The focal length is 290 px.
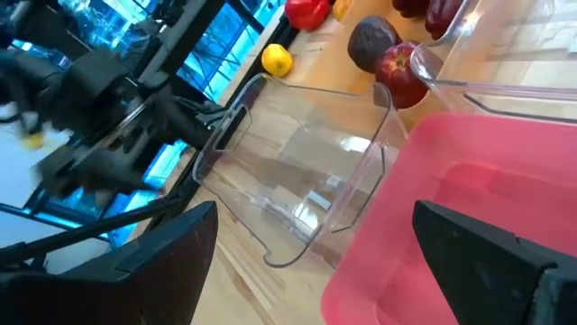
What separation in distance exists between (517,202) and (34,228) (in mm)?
3467

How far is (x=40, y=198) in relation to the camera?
2.54 meters

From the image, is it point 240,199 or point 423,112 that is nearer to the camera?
point 423,112

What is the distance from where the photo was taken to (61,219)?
104.84 inches

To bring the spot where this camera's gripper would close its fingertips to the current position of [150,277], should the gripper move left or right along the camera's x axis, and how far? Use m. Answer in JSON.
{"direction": "left", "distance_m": 0.042}

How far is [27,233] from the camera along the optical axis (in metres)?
2.57

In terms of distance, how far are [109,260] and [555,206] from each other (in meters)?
0.28

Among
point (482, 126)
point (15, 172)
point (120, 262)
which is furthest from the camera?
point (15, 172)

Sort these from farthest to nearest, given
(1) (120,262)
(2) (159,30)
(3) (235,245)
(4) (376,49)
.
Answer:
(2) (159,30) > (3) (235,245) > (4) (376,49) > (1) (120,262)

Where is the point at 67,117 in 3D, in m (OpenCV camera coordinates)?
(-0.232, -0.048, 0.298)

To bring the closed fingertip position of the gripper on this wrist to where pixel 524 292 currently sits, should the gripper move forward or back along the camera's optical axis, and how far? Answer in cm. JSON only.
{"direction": "back", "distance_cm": 4.6}

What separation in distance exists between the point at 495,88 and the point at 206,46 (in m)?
3.23

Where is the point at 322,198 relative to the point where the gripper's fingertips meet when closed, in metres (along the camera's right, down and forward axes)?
(0.025, 0.023, 0.256)

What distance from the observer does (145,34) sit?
0.97m

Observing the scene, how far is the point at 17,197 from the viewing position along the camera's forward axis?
244.6cm

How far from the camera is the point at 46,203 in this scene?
258.0 cm

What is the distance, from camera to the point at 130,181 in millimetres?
297

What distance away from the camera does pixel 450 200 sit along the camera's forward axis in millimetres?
263

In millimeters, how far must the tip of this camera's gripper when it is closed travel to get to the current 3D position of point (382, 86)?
159

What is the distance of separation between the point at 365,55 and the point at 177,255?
351mm

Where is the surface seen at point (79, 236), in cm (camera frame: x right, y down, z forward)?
(-37.1, 12.5, 50.4)

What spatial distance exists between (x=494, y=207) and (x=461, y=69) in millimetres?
129

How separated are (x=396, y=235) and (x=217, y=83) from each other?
3203mm

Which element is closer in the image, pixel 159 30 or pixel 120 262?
pixel 120 262

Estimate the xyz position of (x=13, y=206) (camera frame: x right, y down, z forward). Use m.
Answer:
(-2.352, 0.350, 2.448)

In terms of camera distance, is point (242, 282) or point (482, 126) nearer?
point (482, 126)

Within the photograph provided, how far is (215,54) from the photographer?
3089 millimetres
